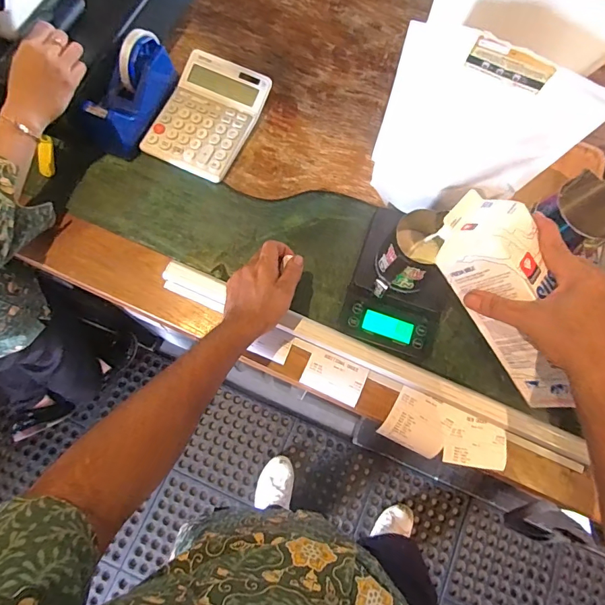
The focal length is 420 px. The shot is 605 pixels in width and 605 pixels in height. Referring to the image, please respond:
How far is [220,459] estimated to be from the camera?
131.5cm

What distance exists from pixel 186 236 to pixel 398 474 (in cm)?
108.6

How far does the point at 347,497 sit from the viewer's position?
1312 millimetres

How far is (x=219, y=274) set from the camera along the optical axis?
1.888 feet

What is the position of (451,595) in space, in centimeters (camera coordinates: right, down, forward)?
(44.9, 88.5, 125.5)

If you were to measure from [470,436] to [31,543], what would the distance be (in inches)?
18.45

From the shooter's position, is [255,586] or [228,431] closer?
[255,586]

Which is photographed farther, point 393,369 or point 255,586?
point 393,369

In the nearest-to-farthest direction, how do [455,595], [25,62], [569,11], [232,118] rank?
1. [569,11]
2. [25,62]
3. [232,118]
4. [455,595]

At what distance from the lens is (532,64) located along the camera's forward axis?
0.360m

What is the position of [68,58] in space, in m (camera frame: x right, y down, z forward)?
(-0.296, -0.308, 0.525)

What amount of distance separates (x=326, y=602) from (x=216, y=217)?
47.4 cm

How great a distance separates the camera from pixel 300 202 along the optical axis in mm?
615

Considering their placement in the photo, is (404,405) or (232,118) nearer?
(404,405)

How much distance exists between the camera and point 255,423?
1351 millimetres

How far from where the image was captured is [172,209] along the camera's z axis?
601 millimetres

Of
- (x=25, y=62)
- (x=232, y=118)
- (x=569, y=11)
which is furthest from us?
(x=232, y=118)

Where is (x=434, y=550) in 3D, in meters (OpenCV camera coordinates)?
(0.408, 0.766, 1.285)

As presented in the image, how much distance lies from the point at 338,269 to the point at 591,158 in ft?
1.334

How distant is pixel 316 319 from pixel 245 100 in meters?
0.353

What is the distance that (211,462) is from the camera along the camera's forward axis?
1.315 metres

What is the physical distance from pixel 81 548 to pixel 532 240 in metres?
0.465

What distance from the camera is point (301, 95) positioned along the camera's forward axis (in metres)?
0.664
